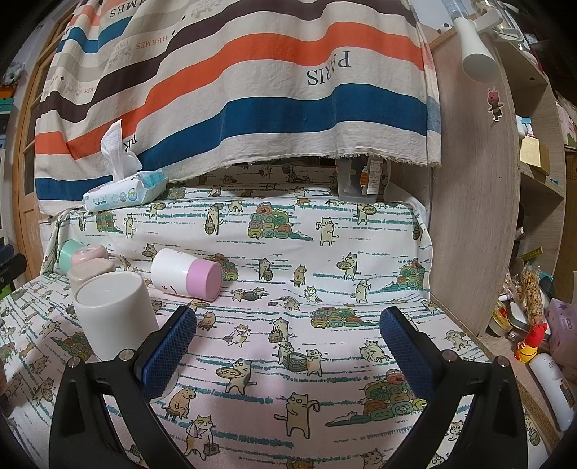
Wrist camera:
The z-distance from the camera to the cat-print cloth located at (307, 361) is 8.8 inches.
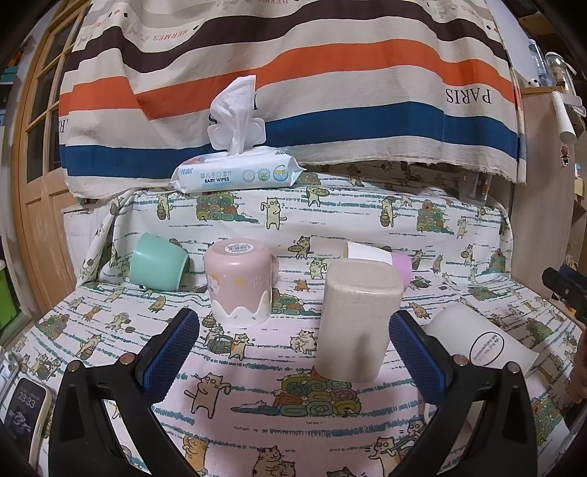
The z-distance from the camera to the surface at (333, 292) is 6.5 inches.
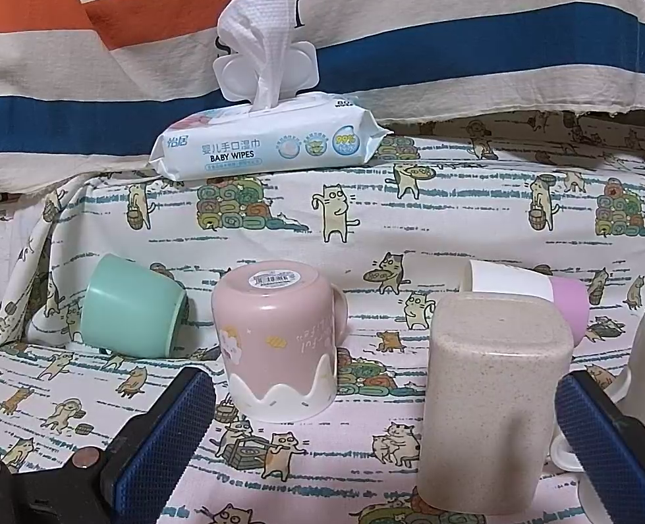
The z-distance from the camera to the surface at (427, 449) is 7.0 inches.
